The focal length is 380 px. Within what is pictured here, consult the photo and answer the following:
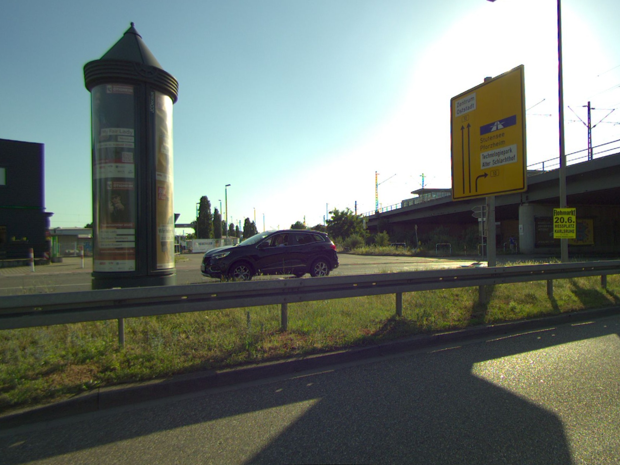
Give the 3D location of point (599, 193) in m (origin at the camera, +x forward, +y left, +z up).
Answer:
(34.19, -27.07, 3.51)

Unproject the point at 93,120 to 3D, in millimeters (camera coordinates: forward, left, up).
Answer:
(7448, 4052, 2015)

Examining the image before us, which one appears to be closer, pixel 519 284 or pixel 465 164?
pixel 519 284

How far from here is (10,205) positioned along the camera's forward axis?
962 inches

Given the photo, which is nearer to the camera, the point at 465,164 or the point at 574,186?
the point at 465,164

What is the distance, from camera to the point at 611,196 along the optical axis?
3703cm

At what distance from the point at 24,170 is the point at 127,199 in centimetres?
2279

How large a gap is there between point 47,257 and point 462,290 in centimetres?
2395

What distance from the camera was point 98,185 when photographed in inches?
291

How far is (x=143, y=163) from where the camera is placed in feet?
24.6

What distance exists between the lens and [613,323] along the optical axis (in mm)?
5803

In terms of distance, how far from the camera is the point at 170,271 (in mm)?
7951

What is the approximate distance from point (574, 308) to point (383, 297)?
133 inches

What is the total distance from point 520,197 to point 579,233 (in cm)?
734

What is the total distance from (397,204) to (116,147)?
62.1m

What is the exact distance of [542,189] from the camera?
34.1m

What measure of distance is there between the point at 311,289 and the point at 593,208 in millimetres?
44032

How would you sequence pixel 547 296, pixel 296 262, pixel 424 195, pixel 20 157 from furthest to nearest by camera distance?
1. pixel 424 195
2. pixel 20 157
3. pixel 296 262
4. pixel 547 296

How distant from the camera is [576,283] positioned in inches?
333

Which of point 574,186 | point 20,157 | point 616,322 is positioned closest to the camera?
point 616,322

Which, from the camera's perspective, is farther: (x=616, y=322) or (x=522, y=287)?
(x=522, y=287)

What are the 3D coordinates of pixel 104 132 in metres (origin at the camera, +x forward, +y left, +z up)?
(7.37, 3.82, 1.79)

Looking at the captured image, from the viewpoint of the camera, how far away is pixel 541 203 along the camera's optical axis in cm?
3606
